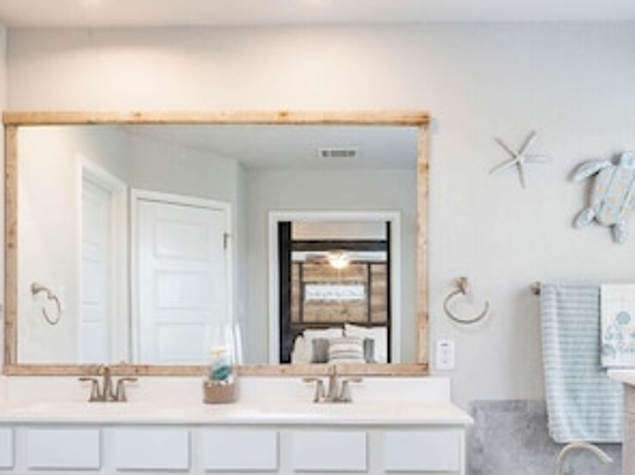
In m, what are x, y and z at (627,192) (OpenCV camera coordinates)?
(1.22, -0.17, 2.87)

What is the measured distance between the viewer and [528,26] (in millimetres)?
2983

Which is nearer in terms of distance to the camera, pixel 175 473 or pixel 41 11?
pixel 175 473

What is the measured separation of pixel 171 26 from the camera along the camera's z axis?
3.02m

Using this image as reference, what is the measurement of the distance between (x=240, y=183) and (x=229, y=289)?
0.43m

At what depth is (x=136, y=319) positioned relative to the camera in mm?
2908

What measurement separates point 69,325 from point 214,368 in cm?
63

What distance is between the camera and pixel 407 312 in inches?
113

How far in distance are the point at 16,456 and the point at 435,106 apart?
2030mm

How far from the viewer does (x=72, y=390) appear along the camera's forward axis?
2.86 m

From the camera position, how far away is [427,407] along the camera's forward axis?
266 cm

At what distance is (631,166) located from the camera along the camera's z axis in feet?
9.47

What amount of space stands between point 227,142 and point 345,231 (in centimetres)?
60

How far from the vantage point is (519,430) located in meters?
2.79

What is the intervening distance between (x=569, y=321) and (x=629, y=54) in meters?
1.10

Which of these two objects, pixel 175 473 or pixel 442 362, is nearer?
pixel 175 473

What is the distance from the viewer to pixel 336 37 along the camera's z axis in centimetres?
299

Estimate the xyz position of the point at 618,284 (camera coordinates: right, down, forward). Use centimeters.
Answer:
(117, 19, 280)

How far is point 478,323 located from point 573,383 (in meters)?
0.43

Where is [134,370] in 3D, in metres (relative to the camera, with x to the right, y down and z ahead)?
(-0.73, 0.54, 2.86)

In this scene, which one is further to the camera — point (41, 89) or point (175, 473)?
point (41, 89)
